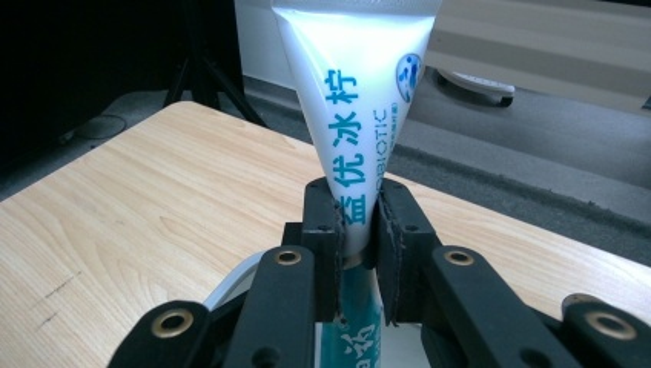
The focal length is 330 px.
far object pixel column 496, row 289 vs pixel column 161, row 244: pixel column 161, row 244
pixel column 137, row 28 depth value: 125.7 cm
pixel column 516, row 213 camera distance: 115.1 cm
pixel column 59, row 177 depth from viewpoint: 37.9 cm
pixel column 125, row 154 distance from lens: 41.1 cm
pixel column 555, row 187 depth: 124.4 cm
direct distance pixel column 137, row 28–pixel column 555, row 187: 168.8 cm
